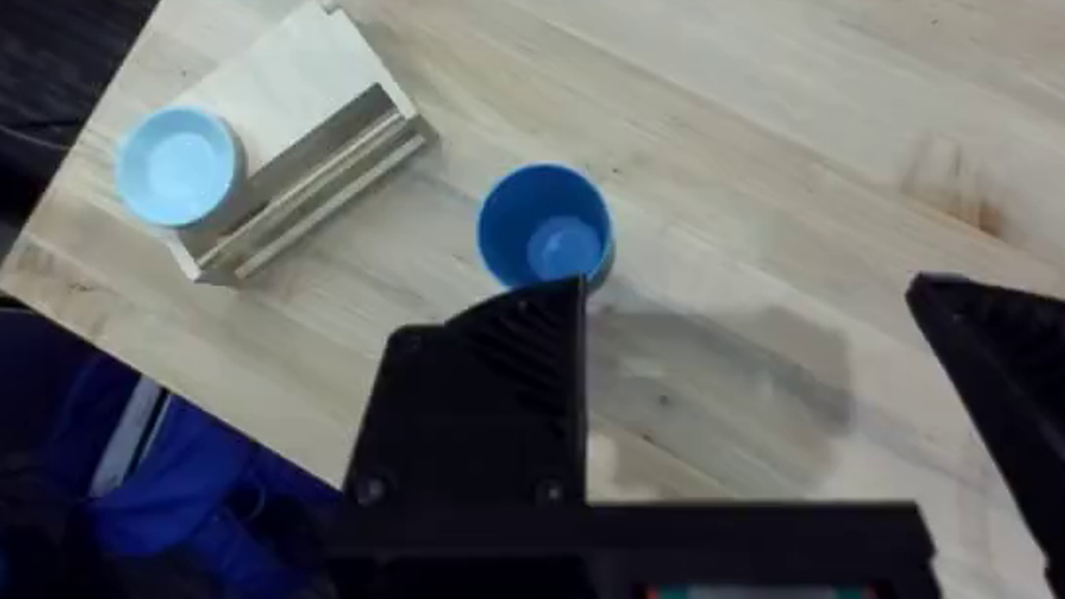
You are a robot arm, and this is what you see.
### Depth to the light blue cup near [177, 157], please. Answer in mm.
Approx. 460 millimetres

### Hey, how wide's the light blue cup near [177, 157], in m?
Approx. 0.080 metres

